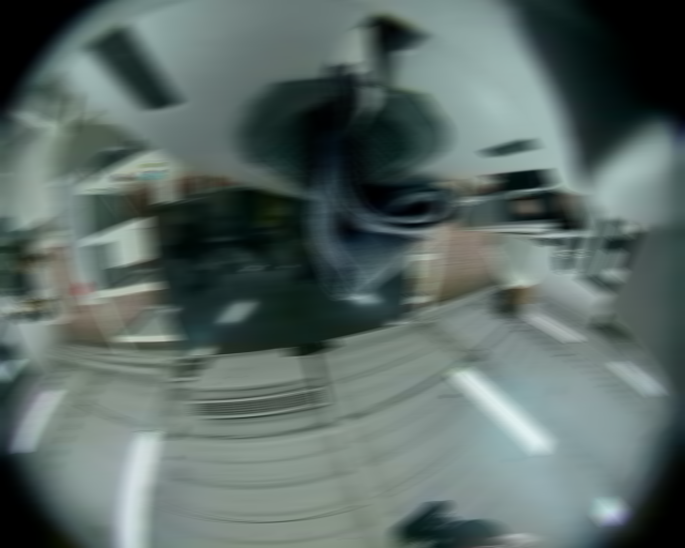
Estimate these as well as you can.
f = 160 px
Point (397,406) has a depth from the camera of 1.4 meters.
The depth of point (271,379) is 1.4 meters.
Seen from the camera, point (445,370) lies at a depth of 1.7 meters.
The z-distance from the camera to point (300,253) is 0.6 meters.
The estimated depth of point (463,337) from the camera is 2.2 meters.
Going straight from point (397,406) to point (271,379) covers 1.3 meters.
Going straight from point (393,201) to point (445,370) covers 2.5 meters.
